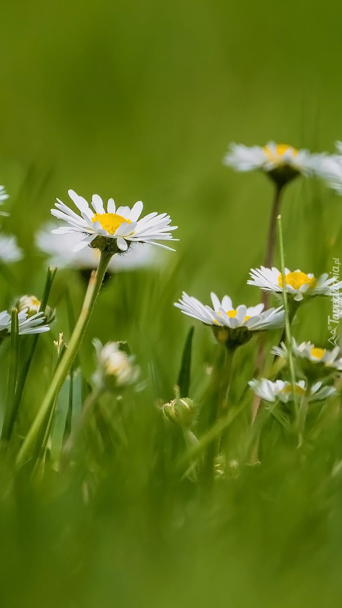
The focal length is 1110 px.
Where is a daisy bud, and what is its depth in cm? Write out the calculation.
Position in the image: (114, 366)
Endpoints: (95, 338), (125, 385)
Size in pixels = √((125 - 95)² + (385 - 338)²) = 56 px
Physical size ≈ 1.0 cm
Distance from the camera = focal length × physical size / size in pixels = 1110 × 1.0 / 56 = 19.8 cm
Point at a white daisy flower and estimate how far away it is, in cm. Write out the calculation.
Position in the image: (113, 222)
Endpoints: (52, 214), (175, 228)
Size in pixels = √((175 - 52)² + (228 - 214)²) = 124 px
Physical size ≈ 2.3 cm
Distance from the camera = focal length × physical size / size in pixels = 1110 × 2.3 / 124 = 20.6 cm
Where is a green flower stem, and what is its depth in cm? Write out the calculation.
Position in the image: (65, 358)
Endpoints: (17, 466), (111, 253)
Size in pixels = √((111 - 17)² + (466 - 253)²) = 233 px
Physical size ≈ 4.2 cm
Distance from the camera = focal length × physical size / size in pixels = 1110 × 4.2 / 233 = 20.0 cm
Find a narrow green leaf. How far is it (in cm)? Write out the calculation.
Position in the image: (185, 365)
Endpoints: (182, 396), (190, 327)
Size in pixels = √((190 - 182)² + (396 - 327)²) = 69 px
Physical size ≈ 1.4 cm
Distance from the camera = focal length × physical size / size in pixels = 1110 × 1.4 / 69 = 22.5 cm
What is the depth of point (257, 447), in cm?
21.2
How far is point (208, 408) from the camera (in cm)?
22.3
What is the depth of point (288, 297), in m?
0.220
